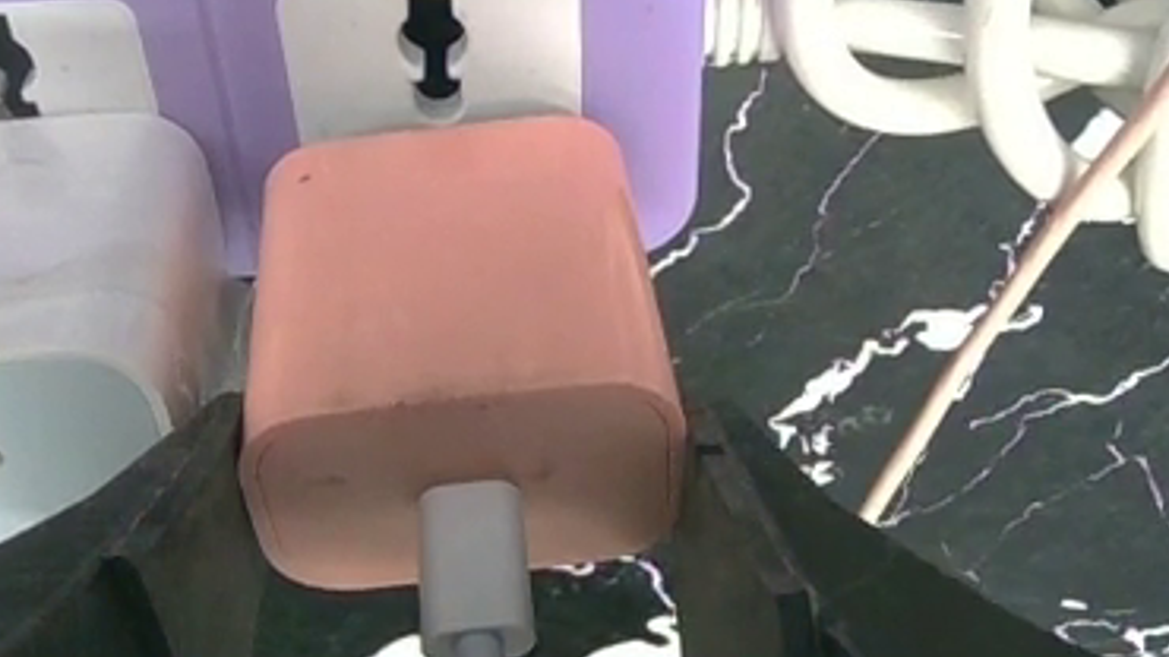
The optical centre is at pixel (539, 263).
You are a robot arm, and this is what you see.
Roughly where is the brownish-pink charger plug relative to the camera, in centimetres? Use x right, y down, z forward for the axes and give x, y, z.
(-0.8, 0.7, 13.0)
